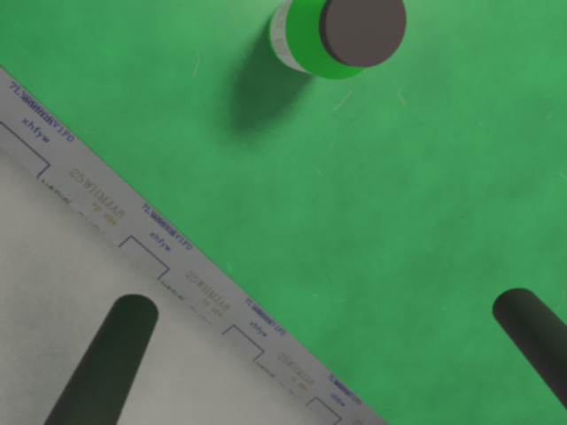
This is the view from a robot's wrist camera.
Q: Between the bottle at (338, 33) and pixel (104, 88), what's the distance?
1) 7 in
2) 5 in
A: 1
Q: Checking: how far is pixel (538, 255) from my camera right now?
1) 32 in
2) 69 in
3) 15 in
A: 3
Q: need distance pixel (252, 254) to pixel (538, 255)
1) 9 in
2) 5 in
A: 1
Q: For this image, is the camera closer to pixel (550, 240) or not, when compared with the bottle at (338, 33)?
1) Yes
2) No
A: 2
Q: Which is closest to the camera between pixel (546, 420) and pixel (104, 88)?
1) pixel (546, 420)
2) pixel (104, 88)
A: 2
Q: Camera distance of pixel (252, 254)?
1) 26 in
2) 53 in
3) 13 in
4) 106 in
A: 3
Q: What margin of depth does pixel (27, 217) have over pixel (392, 242)?
1) 18 in
2) 27 in
A: 1
